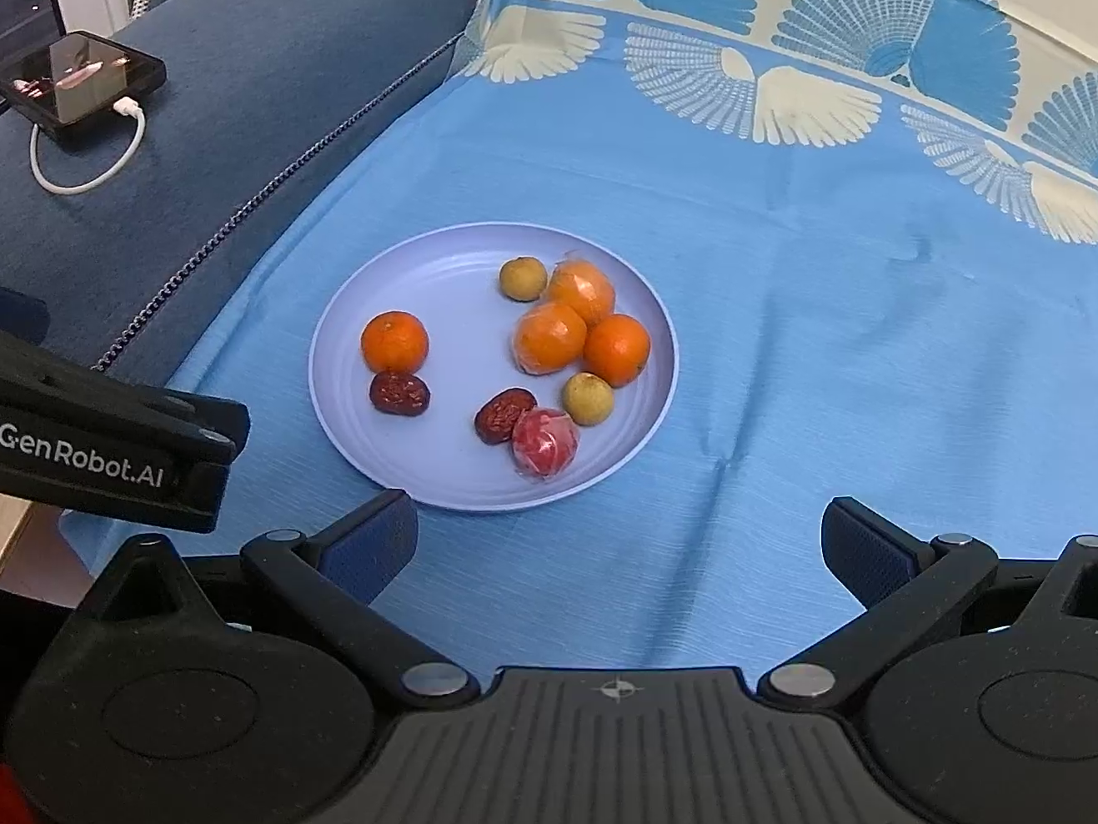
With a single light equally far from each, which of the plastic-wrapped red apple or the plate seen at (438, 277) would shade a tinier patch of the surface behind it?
the plastic-wrapped red apple
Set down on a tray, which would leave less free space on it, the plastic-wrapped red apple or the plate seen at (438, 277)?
the plate
